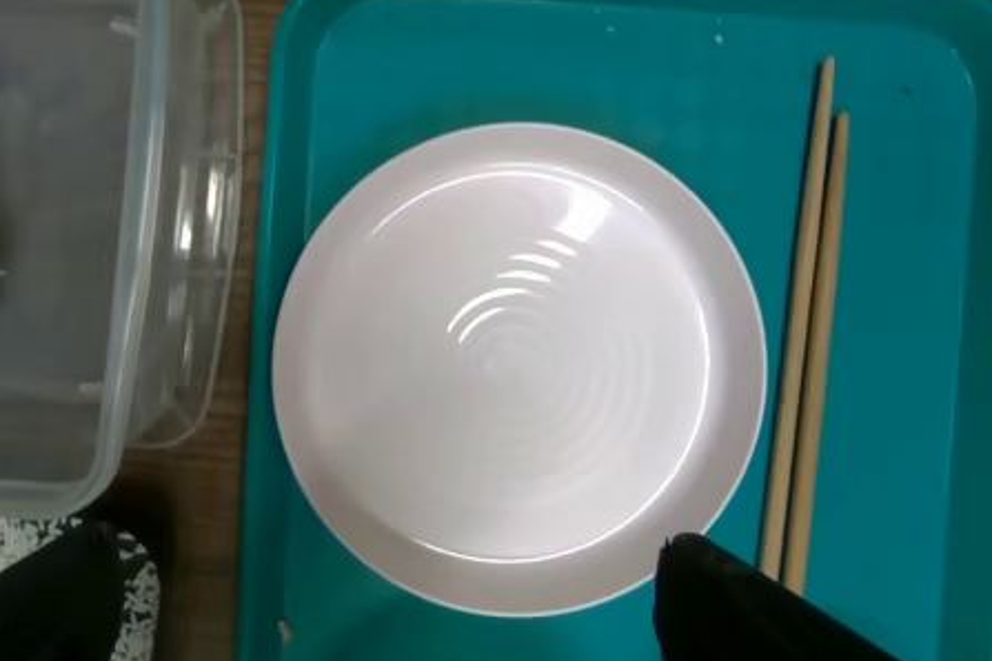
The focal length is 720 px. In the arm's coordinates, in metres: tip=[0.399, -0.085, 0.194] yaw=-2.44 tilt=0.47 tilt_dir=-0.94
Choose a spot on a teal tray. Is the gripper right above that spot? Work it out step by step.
Teal tray: at (660, 52)
Spot straight below the gripper: (373, 397)
Offset right in the image ≈ 0.115 m
Offset up in the image ≈ 0.141 m
Image right, in the arm's axes = (cos(yaw), sin(yaw)) = (cos(-2.44), sin(-2.44)) = (-0.764, -0.645)
Image up, in the arm's axes = (-sin(yaw), cos(yaw)) = (0.645, -0.764)
Move = offset right * image right + offset up * image up = 0.115 * (-0.764, -0.645) + 0.141 * (0.645, -0.764) = (0.003, -0.182) m
Goal = tip + move = (0.399, -0.085) + (0.003, -0.182) = (0.402, -0.267) m
Length of the move = sqrt(0.003^2 + (-0.182)^2) = 0.182 m
Lined up (within 0.02 m)? 0.182 >= 0.02, so no
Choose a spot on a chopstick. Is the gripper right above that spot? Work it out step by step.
Chopstick: at (813, 202)
Spot straight below the gripper: (373, 397)
Offset right in the image ≈ 0.177 m
Offset up in the image ≈ 0.079 m
Image right, in the arm's axes = (cos(yaw), sin(yaw)) = (cos(-2.44), sin(-2.44)) = (-0.764, -0.645)
Image up, in the arm's axes = (-sin(yaw), cos(yaw)) = (0.645, -0.764)
Move = offset right * image right + offset up * image up = 0.177 * (-0.764, -0.645) + 0.079 * (0.645, -0.764) = (-0.084, -0.175) m
Goal = tip + move = (0.399, -0.085) + (-0.084, -0.175) = (0.315, -0.260) m
Length of the move = sqrt((-0.084)^2 + (-0.175)^2) = 0.194 m
Lined up (within 0.02 m)? 0.194 >= 0.02, so no
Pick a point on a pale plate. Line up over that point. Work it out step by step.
Pale plate: at (520, 340)
Spot straight below the gripper: (373, 397)
Offset right in the image ≈ 0.058 m
Offset up in the image ≈ 0.023 m
Image right, in the arm's axes = (cos(yaw), sin(yaw)) = (cos(-2.44), sin(-2.44)) = (-0.764, -0.645)
Image up, in the arm's axes = (-sin(yaw), cos(yaw)) = (0.645, -0.764)
Move = offset right * image right + offset up * image up = 0.058 * (-0.764, -0.645) + 0.023 * (0.645, -0.764) = (-0.029, -0.055) m
Goal = tip + move = (0.399, -0.085) + (-0.029, -0.055) = (0.370, -0.140) m
Length of the move = sqrt((-0.029)^2 + (-0.055)^2) = 0.062 m
Lined up to begin with (within 0.02 m)? 0.062 >= 0.02, so no
